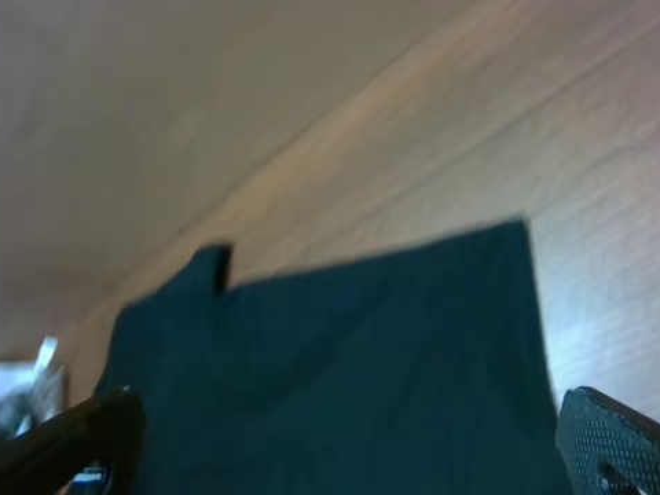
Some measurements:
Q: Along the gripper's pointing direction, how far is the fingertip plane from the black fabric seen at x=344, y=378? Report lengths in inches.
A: Still 11.3 inches.
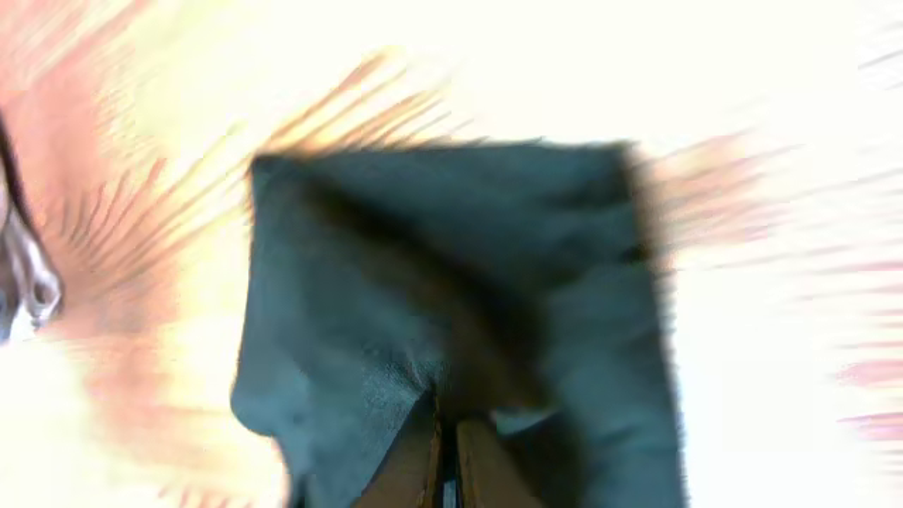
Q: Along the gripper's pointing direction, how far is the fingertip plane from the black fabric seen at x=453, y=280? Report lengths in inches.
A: Still 4.5 inches.
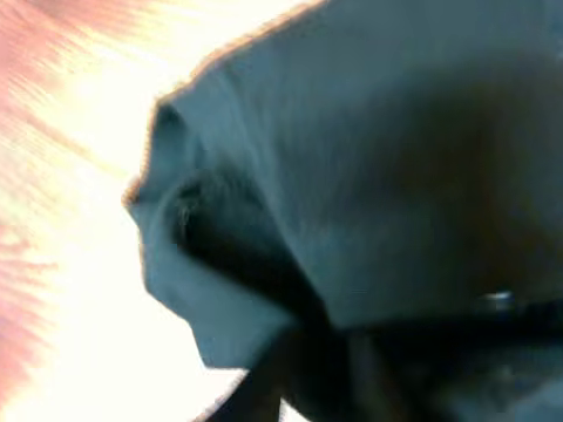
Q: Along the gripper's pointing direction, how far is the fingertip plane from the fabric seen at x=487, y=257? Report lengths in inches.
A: Still 2.6 inches.
